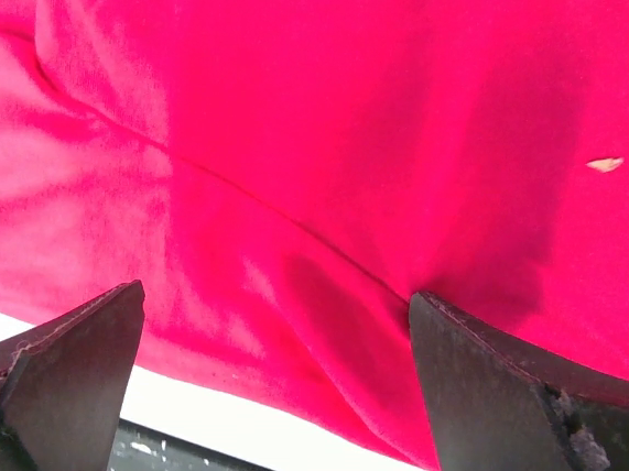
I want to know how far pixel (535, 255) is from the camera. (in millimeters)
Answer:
It's 133 mm away.
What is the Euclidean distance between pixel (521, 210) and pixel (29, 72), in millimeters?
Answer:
It comes to 151 mm.
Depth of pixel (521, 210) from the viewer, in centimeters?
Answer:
About 12.9 cm.
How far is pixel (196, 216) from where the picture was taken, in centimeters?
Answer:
Roughly 15.1 cm.
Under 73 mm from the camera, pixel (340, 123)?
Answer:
No
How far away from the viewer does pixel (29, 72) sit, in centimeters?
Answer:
14.4 cm, roughly.
